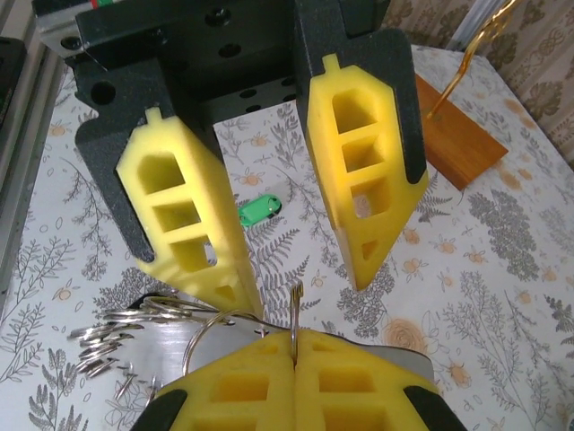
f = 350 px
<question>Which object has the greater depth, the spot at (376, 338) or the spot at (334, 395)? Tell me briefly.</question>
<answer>The spot at (376, 338), by depth.</answer>
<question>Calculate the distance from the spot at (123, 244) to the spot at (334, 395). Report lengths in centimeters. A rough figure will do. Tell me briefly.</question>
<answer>Just about 27 centimetres.</answer>
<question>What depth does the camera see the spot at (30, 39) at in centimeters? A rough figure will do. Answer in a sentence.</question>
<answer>I'd estimate 40 centimetres.</answer>
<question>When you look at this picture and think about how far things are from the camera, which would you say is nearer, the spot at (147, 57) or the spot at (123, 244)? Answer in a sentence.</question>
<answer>The spot at (147, 57) is closer to the camera.</answer>
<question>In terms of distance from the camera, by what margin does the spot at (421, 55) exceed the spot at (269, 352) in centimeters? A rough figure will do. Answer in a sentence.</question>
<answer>My estimate is 54 centimetres.</answer>
